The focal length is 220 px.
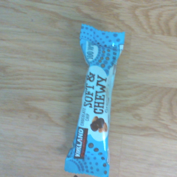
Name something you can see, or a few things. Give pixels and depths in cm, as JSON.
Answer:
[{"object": "protein bar", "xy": [95, 107], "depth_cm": 19.5}]

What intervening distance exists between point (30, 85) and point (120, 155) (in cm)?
11.0

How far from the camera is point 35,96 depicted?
21.5 cm

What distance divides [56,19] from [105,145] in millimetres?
130

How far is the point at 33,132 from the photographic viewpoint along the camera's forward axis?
212mm

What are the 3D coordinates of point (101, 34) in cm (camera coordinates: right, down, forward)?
(1.2, -4.9, 20.1)

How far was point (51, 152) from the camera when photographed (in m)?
0.213

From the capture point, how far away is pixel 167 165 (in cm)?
22.1

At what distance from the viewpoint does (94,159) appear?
199 millimetres

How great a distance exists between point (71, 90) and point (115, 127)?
0.056m

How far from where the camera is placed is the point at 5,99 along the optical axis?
0.697 feet

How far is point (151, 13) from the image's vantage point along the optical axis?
229mm

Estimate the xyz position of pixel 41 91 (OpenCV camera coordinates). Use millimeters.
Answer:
(-45, 3, 215)

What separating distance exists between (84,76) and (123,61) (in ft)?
0.140

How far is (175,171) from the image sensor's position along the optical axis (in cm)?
22.1
